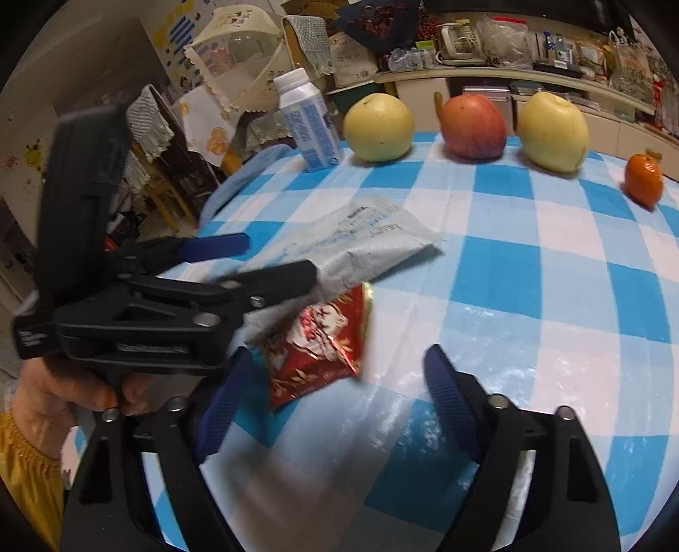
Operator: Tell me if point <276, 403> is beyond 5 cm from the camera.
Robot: Yep.
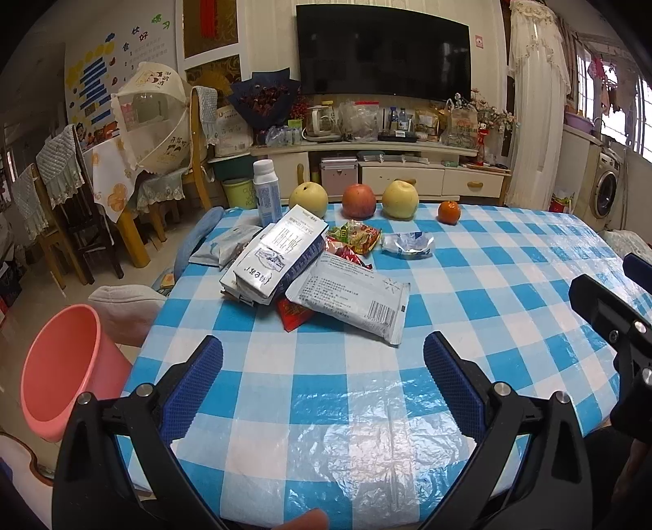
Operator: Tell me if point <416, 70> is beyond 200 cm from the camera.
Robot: Nope.
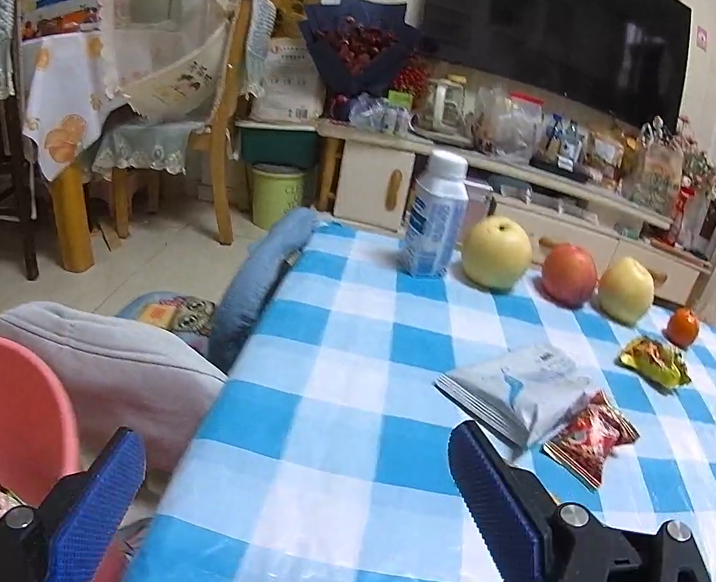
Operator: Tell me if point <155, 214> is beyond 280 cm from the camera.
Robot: Nope.
